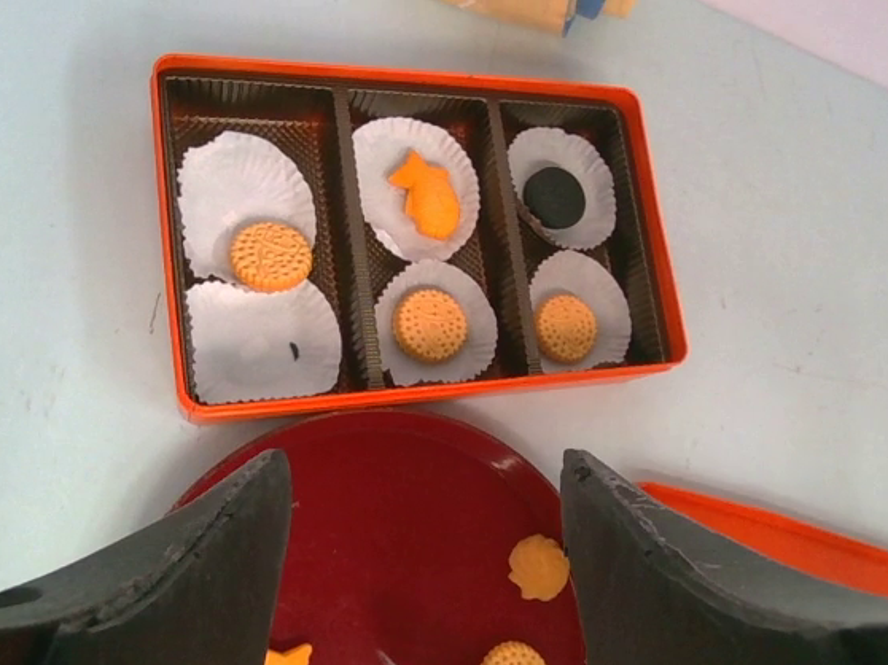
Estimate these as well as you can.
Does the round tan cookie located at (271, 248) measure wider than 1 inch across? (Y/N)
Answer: Y
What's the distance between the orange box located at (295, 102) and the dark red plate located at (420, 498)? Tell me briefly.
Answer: roughly 10.2 inches
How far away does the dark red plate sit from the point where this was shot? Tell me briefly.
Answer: Estimated at 16.9 inches.
